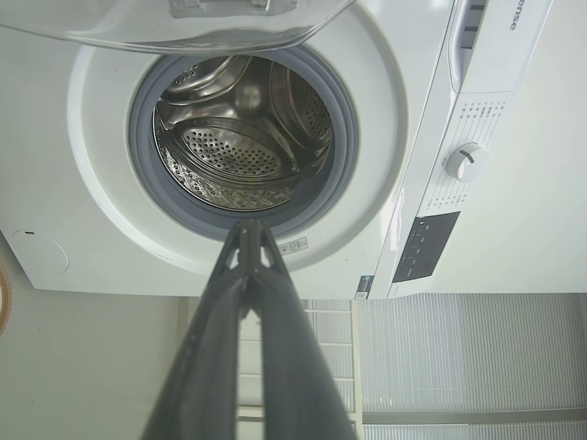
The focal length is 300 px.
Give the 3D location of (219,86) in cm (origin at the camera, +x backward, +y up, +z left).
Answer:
(-73.7, 34.0, 18.9)

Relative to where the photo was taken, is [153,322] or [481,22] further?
[153,322]

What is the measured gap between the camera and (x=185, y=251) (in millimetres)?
552

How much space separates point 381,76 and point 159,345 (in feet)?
4.98

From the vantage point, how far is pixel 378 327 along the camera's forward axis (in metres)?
2.23

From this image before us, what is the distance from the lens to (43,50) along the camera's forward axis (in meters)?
0.33

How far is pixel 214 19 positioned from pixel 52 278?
22.74 inches

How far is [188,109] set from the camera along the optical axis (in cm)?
76.6

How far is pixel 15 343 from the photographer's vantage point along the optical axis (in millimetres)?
558

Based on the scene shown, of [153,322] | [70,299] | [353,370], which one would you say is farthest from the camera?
[353,370]

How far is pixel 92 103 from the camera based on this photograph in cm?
38.6

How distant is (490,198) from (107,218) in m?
0.68

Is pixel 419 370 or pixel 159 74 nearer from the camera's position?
pixel 159 74

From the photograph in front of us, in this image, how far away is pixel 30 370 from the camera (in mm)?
601

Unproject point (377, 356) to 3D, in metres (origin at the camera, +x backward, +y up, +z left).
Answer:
(-2.188, -0.945, -0.571)

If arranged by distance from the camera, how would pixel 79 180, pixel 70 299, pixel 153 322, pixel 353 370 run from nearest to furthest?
pixel 79 180
pixel 70 299
pixel 153 322
pixel 353 370

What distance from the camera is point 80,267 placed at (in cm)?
54.0

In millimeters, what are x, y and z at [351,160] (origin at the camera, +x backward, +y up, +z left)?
(-472, 91, -87)

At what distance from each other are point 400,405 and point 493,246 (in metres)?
1.84

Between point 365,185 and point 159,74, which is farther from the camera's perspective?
point 365,185

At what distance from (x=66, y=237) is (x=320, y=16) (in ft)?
1.77

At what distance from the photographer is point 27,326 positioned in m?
0.59

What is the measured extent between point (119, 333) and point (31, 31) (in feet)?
3.29
